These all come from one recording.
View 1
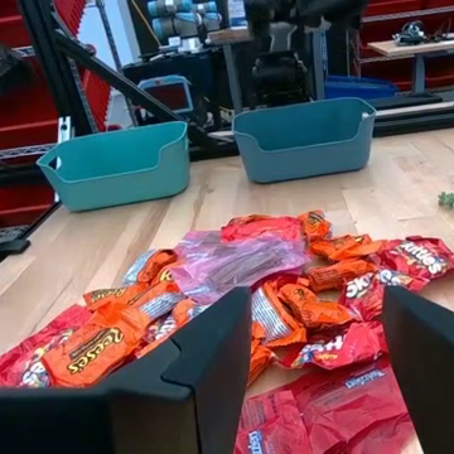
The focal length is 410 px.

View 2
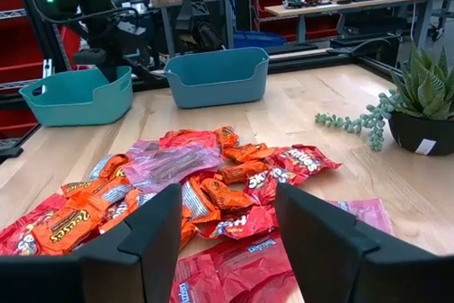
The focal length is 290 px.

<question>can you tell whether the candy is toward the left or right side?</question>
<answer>Left</answer>
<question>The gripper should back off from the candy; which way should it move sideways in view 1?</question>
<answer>Left</answer>
